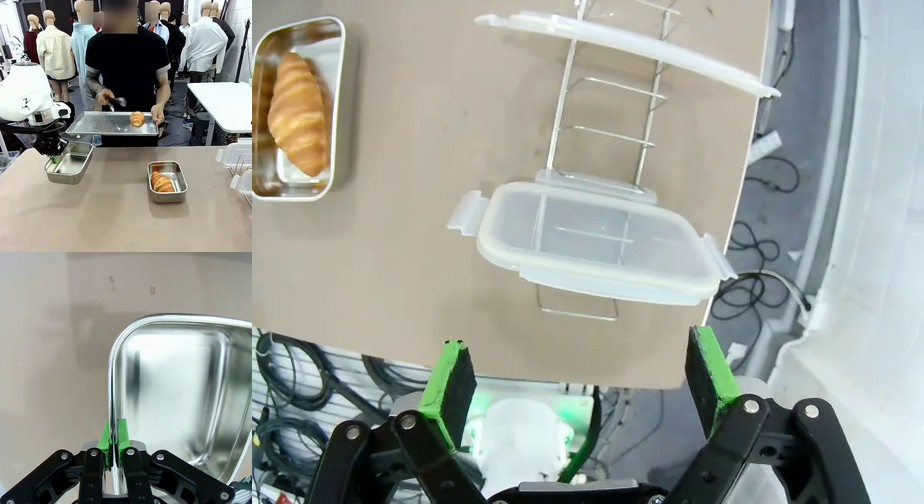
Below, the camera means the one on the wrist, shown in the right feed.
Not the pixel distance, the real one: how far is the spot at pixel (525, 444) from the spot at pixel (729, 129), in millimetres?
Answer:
Looks like 553 millimetres.
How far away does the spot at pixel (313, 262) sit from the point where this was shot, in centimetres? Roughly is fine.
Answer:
About 36 centimetres.
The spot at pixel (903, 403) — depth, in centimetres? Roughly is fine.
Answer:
Estimated at 93 centimetres.
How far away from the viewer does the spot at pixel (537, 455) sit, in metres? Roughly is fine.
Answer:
Close to 0.57 metres.
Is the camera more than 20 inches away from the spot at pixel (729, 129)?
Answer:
No.
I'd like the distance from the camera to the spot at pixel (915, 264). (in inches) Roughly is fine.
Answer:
It's roughly 38 inches from the lens.
